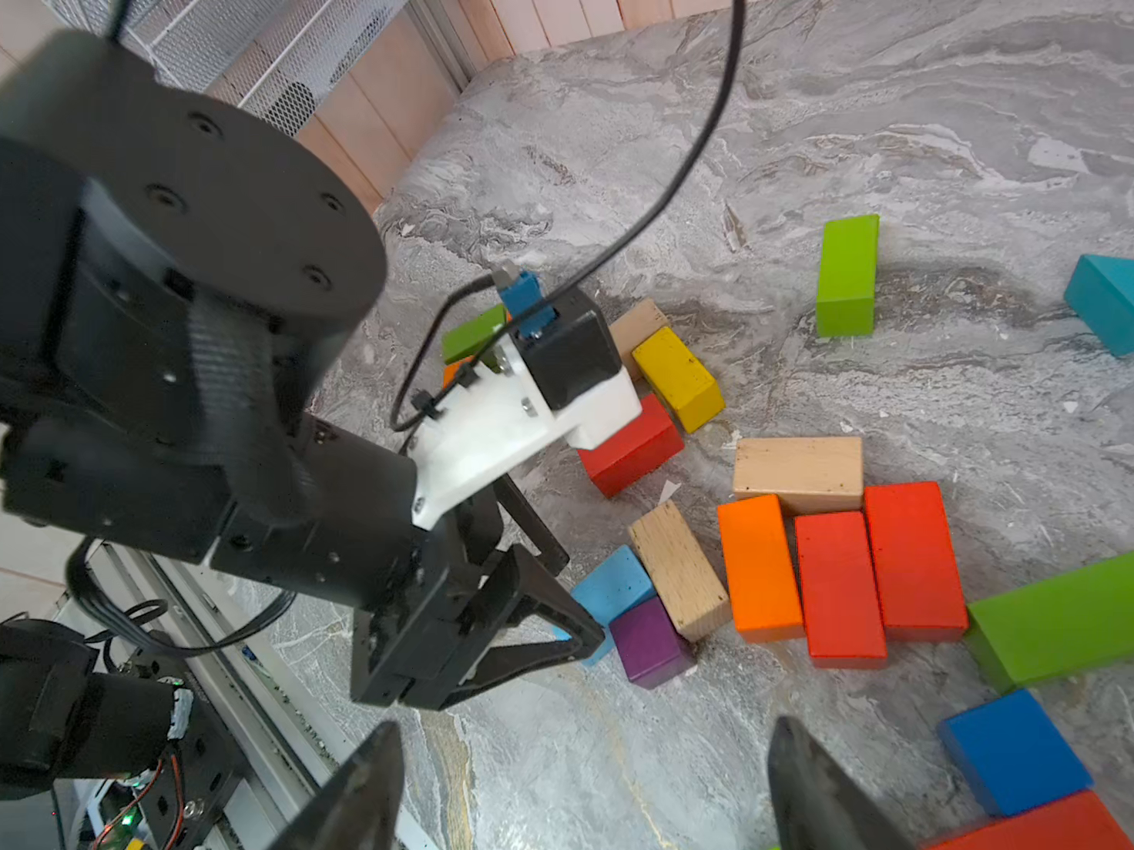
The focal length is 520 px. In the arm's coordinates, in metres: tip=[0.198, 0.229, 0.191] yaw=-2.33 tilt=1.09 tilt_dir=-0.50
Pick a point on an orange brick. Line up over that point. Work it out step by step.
Orange brick: at (757, 567)
Spot straight below the gripper: (764, 786)
Gap right in the image ≈ 0.016 m
Gap up in the image ≈ 0.082 m
Image right, in the arm's axes = (cos(yaw), sin(yaw)) = (cos(-2.33), sin(-2.33)) = (-0.688, -0.725)
Image up, in the arm's axes = (-sin(yaw), cos(yaw)) = (0.725, -0.688)
Move = gap right · image right + gap up · image up = 0.016 · (-0.688, -0.725) + 0.082 · (0.725, -0.688) = (0.048, -0.068) m
Target = tip + move = (0.198, 0.229) + (0.048, -0.068) = (0.246, 0.161) m
Distance to move = √(0.048² + (-0.068)²) = 0.083 m
Lined up to begin with (within 0.02 m)? 0.083 ≥ 0.02, so no
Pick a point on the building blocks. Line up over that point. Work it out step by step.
Building blocks: at (839, 583)
Spot straight below the gripper: (764, 786)
Gap right in the image ≈ 0.049 m
Gap up in the image ≈ 0.070 m
Image right, in the arm's axes = (cos(yaw), sin(yaw)) = (cos(-2.33), sin(-2.33)) = (-0.688, -0.725)
Image up, in the arm's axes = (-sin(yaw), cos(yaw)) = (0.725, -0.688)
Move = gap right · image right + gap up · image up = 0.049 · (-0.688, -0.725) + 0.070 · (0.725, -0.688) = (0.017, -0.084) m
Target = tip + move = (0.198, 0.229) + (0.017, -0.084) = (0.215, 0.145) m
Distance to move = √(0.017² + (-0.084)²) = 0.086 m
Lined up to begin with (within 0.02 m)? 0.086 ≥ 0.02, so no
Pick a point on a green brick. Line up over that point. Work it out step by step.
Green brick: at (845, 275)
Spot straight below the gripper: (764, 786)
Gap right in the image ≈ 0.091 m
Gap up in the image ≈ 0.234 m
Image right, in the arm's axes = (cos(yaw), sin(yaw)) = (cos(-2.33), sin(-2.33)) = (-0.688, -0.725)
Image up, in the arm's axes = (-sin(yaw), cos(yaw)) = (0.725, -0.688)
Move = gap right · image right + gap up · image up = 0.091 · (-0.688, -0.725) + 0.234 · (0.725, -0.688) = (0.107, -0.227) m
Target = tip + move = (0.198, 0.229) + (0.107, -0.227) = (0.305, 0.002) m
Distance to move = √(0.107² + (-0.227)²) = 0.251 m
Lined up to begin with (within 0.02 m)? 0.251 ≥ 0.02, so no
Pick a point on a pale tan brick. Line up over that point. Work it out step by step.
Pale tan brick: at (796, 473)
Spot straight below the gripper: (764, 786)
Gap right in the image ≈ 0.042 m
Gap up in the image ≈ 0.124 m
Image right, in the arm's axes = (cos(yaw), sin(yaw)) = (cos(-2.33), sin(-2.33)) = (-0.688, -0.725)
Image up, in the arm's axes = (-sin(yaw), cos(yaw)) = (0.725, -0.688)
Move = gap right · image right + gap up · image up = 0.042 · (-0.688, -0.725) + 0.124 · (0.725, -0.688) = (0.061, -0.116) m
Target = tip + move = (0.198, 0.229) + (0.061, -0.116) = (0.259, 0.113) m
Distance to move = √(0.061² + (-0.116)²) = 0.131 m
Lined up to begin with (within 0.02 m)? 0.131 ≥ 0.02, so no
